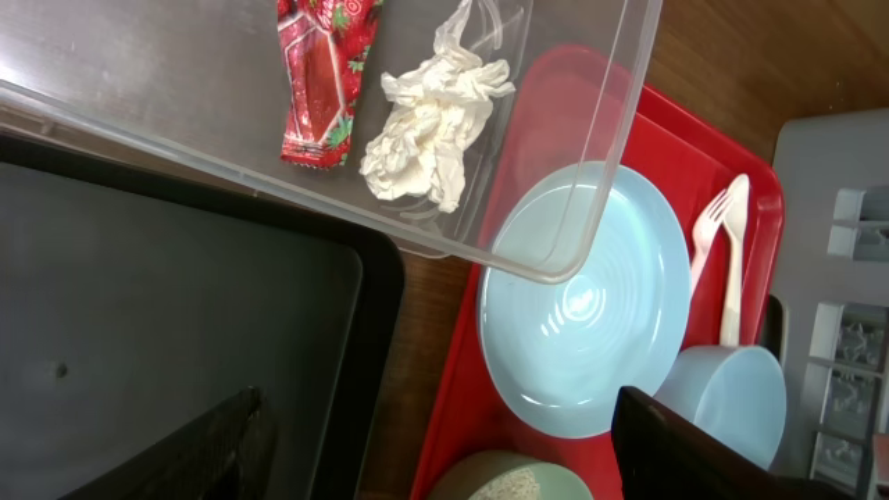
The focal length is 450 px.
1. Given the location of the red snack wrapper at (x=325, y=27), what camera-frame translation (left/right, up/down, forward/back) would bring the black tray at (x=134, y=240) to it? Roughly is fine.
right by 0.08 m, up by 0.10 m, forward by 0.02 m
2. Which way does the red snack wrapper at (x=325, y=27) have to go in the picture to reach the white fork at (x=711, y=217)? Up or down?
down
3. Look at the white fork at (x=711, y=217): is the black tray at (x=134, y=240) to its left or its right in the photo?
left
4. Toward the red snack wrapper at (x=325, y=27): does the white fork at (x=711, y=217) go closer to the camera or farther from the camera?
closer
